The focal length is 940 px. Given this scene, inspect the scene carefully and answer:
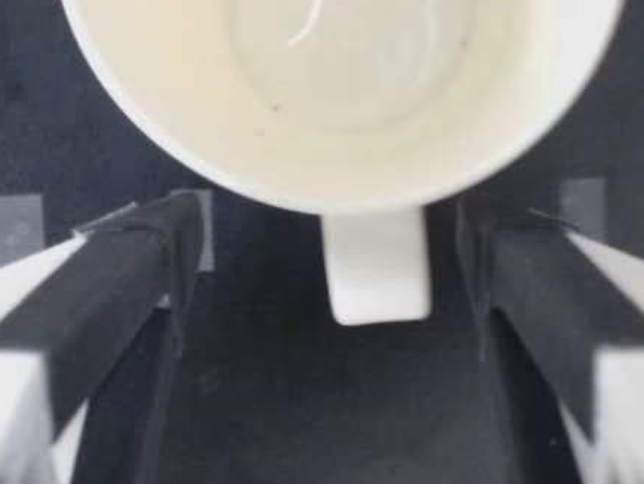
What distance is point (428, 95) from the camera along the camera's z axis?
0.203 m

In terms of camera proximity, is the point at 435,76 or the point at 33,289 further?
the point at 435,76

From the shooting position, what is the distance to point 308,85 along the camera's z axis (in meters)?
0.205

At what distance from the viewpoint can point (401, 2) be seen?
20.3 cm

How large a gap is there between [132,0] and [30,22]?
7.9cm

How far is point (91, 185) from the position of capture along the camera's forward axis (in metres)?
0.217

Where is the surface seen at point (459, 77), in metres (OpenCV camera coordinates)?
(0.029, -0.035, 0.198)

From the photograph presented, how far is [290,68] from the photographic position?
205mm

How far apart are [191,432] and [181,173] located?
60 millimetres

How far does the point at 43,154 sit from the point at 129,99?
0.324 feet

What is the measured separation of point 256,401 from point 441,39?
92mm

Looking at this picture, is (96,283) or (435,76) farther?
(435,76)

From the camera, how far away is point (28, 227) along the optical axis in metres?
0.217

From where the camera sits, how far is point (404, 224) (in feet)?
0.480

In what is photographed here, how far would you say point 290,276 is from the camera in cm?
21.6

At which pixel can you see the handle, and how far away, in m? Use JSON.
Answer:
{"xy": [376, 265], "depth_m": 0.147}

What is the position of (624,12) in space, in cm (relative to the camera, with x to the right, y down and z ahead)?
(6.8, -5.1, 21.0)
